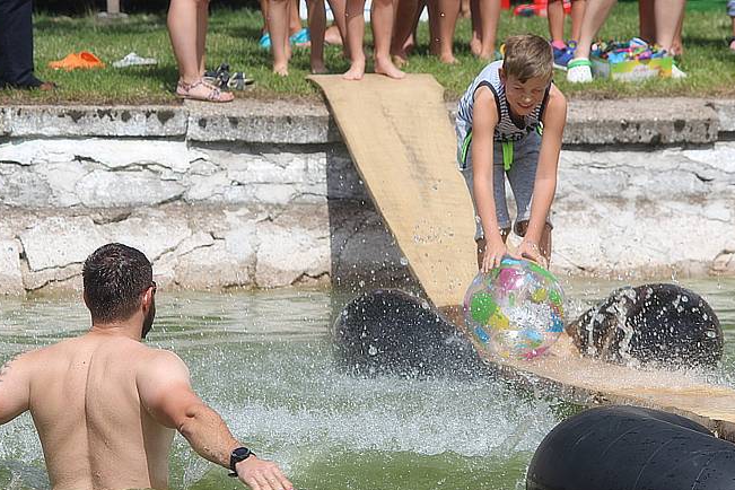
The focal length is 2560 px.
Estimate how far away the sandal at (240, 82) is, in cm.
1889.4
